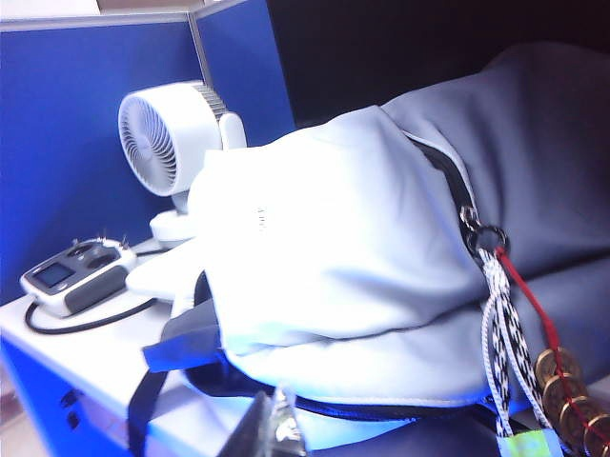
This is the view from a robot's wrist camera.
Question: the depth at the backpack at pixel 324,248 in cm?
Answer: 32.4

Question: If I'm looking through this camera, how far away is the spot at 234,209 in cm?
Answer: 38.3

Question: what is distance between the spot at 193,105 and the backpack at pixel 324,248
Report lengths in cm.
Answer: 59.3

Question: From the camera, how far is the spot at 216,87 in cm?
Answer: 107.9

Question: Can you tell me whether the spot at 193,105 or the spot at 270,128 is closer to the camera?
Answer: spot at 193,105

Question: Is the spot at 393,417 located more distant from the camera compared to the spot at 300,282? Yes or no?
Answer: no

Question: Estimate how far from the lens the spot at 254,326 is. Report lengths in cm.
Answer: 31.1

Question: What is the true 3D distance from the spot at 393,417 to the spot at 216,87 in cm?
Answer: 98.6

